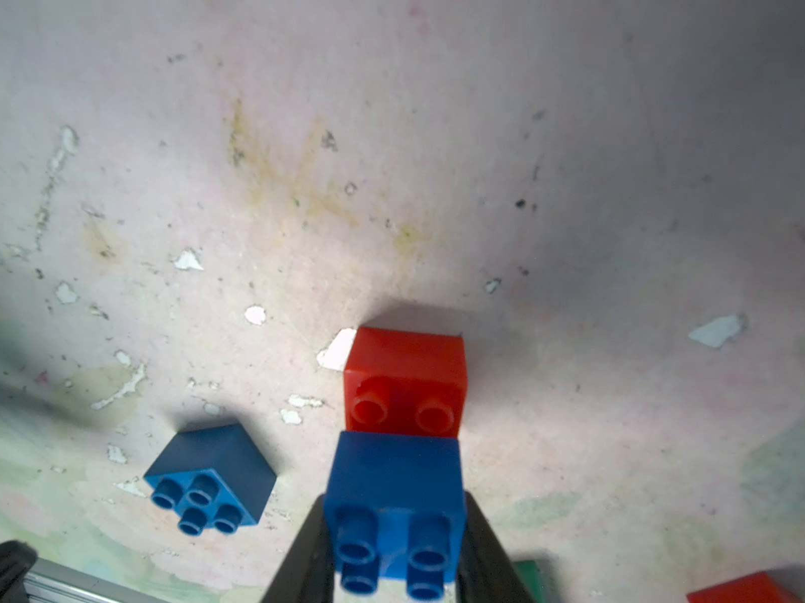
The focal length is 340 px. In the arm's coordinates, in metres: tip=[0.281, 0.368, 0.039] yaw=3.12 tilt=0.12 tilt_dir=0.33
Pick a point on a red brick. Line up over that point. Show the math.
Red brick: at (405, 365)
Going straight down, the gripper lands at: (388, 504)
Offset right in the image ≈ 0.003 m
Offset up in the image ≈ 0.035 m
Image right, in the arm's axes = (cos(yaw), sin(yaw)) = (cos(3.12), sin(3.12)) = (-1.000, 0.022)
Image up, in the arm's axes = (-sin(yaw), cos(yaw)) = (-0.022, -1.000)
Move = offset right × image right + offset up × image up = 0.003 × (-1.000, 0.022) + 0.035 × (-0.022, -1.000) = (-0.004, -0.035) m
Goal = tip + move = (0.281, 0.368) + (-0.004, -0.035) = (0.277, 0.333) m
Length of the move = √((-0.004)² + (-0.035)²) = 0.035 m
Lined up before the move (within 0.02 m)? 0.035 ≥ 0.02, so no
